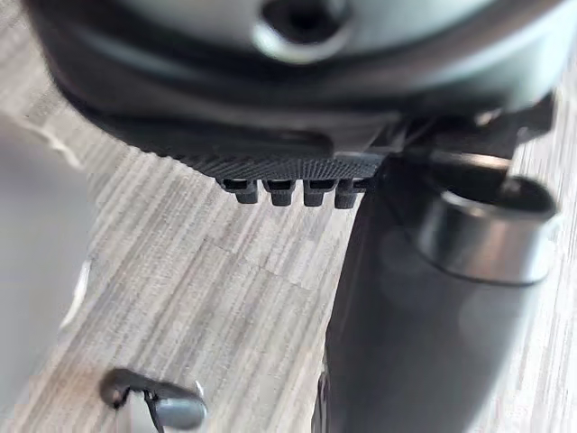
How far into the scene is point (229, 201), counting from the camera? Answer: 596 mm
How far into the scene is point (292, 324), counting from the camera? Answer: 626 mm
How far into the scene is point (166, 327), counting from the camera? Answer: 532 mm
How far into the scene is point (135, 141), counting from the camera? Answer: 60 mm
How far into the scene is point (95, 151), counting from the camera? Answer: 512 mm
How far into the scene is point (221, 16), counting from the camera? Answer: 39 mm
